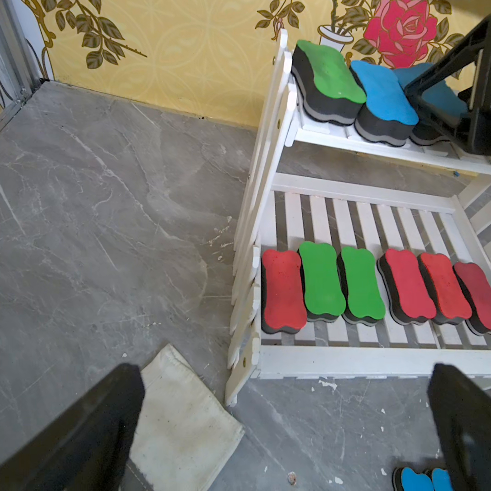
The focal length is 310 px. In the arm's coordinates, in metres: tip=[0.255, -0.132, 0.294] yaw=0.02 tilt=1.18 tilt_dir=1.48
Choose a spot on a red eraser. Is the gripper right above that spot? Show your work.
Red eraser: pixel (283, 308)
Spot straight below the gripper: (211, 452)
Gap right in the picture ≈ 0.038 m
Gap up in the picture ≈ 0.084 m
Picture right, in the arm's axes = (cos(yaw), sin(yaw)) = (cos(0.02), sin(0.02)) = (1.000, 0.020)
Picture up, in the arm's axes = (-sin(yaw), cos(yaw)) = (-0.020, 1.000)
Move = gap right × picture right + gap up × picture up = 0.038 × (1.000, 0.020) + 0.084 × (-0.020, 1.000) = (0.036, 0.085) m
Goal = tip + move = (0.255, -0.132) + (0.036, 0.085) = (0.291, -0.047) m
Length of the move = √(0.036² + 0.085²) = 0.092 m
Lined up (within 0.02 m)? 0.092 ≥ 0.02, so no
